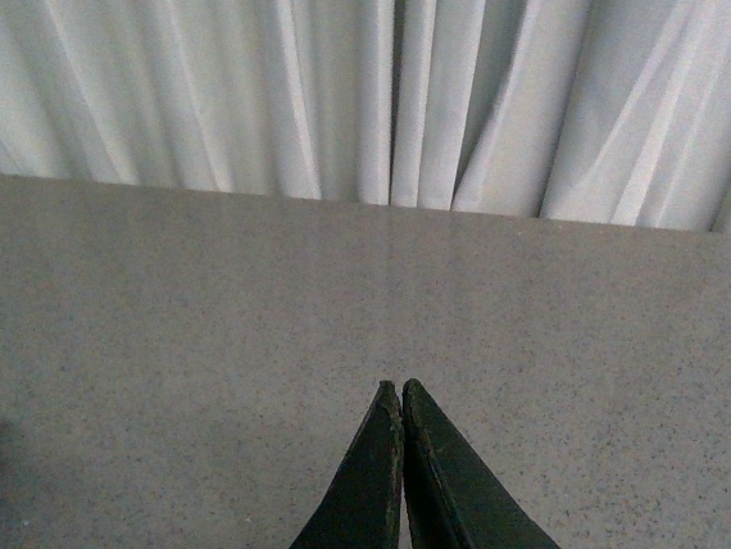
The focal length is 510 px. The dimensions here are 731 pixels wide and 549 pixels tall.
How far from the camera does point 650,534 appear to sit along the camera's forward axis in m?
0.283

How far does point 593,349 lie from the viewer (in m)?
0.408

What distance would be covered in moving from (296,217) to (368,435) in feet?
1.752

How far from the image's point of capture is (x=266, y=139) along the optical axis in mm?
618

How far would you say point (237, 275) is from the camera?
0.502m

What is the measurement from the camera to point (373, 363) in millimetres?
398

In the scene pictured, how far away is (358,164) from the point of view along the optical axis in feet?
1.972

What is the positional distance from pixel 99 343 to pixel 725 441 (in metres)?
0.469

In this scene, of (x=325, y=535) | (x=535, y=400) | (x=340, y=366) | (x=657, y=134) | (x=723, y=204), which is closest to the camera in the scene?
(x=325, y=535)

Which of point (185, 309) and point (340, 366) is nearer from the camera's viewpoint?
point (340, 366)

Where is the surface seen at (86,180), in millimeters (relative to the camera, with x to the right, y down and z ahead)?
(-384, -130, 695)

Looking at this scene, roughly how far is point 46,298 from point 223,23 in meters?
0.340

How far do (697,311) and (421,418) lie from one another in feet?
1.498

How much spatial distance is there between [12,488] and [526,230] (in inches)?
19.89

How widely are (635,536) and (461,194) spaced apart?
0.386 meters

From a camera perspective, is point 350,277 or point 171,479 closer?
point 171,479

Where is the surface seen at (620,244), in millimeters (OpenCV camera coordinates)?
(267, -32, 536)

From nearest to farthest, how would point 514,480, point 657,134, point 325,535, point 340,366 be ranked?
1. point 325,535
2. point 514,480
3. point 340,366
4. point 657,134

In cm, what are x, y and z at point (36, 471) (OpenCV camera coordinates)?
(-21.2, 12.7, 32.3)

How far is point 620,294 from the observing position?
1.528 ft

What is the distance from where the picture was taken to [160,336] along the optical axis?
1.399 ft

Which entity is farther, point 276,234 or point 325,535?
point 276,234

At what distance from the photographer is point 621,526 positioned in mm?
288
